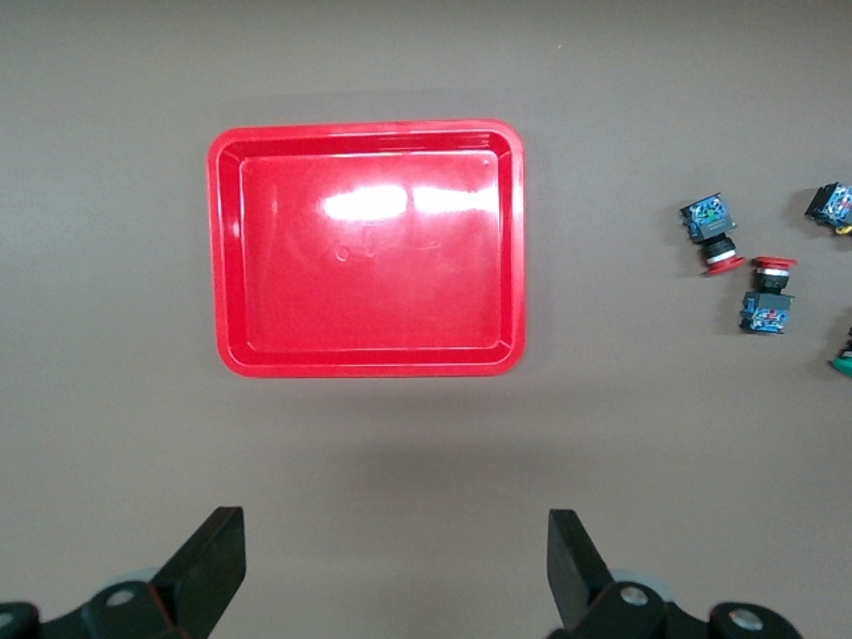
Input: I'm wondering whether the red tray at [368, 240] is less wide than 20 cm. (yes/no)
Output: No.
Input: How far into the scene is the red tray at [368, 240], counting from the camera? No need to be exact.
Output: Depth: 0.57 m.
